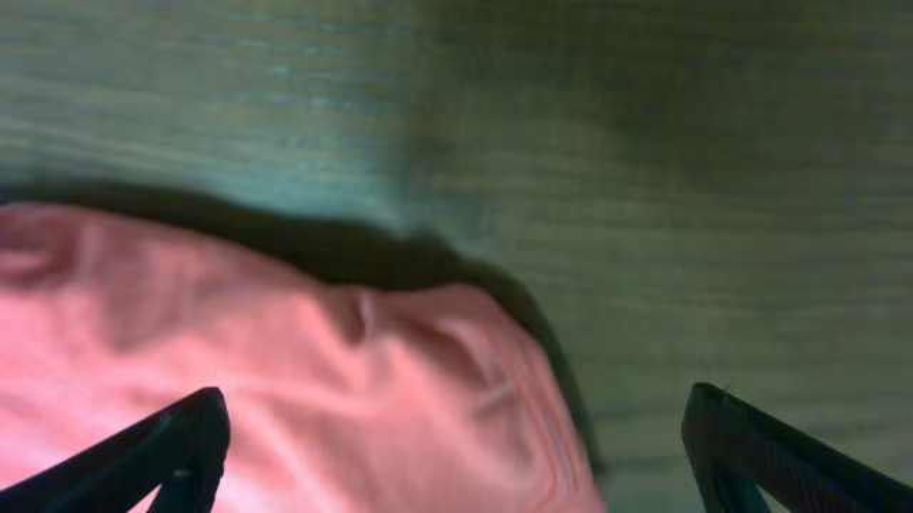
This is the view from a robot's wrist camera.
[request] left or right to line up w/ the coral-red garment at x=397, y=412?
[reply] left
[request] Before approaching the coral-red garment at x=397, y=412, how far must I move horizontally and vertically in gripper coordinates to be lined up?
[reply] left 0.020 m, down 0.049 m
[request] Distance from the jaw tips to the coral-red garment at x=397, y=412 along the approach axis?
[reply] approx. 0.055 m
